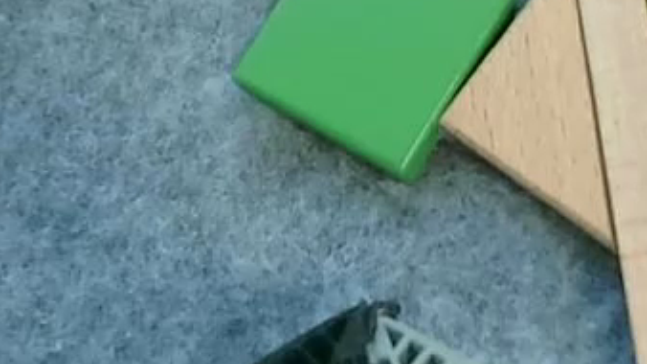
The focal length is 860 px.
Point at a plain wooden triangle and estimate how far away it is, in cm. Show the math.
Position in the image: (521, 113)
Endpoints: (443, 124), (592, 99)
Size in the image = sqrt((592 - 443)^2 + (124 - 99)^2) = 151 px
True size ≈ 2.4 cm
Depth = focal length * true size / size in the image = 860 * 2.4 / 151 = 13.7 cm
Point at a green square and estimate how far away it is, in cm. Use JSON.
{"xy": [381, 27], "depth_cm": 14.5}
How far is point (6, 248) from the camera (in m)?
0.17
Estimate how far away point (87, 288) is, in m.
0.16
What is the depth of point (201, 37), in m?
0.17
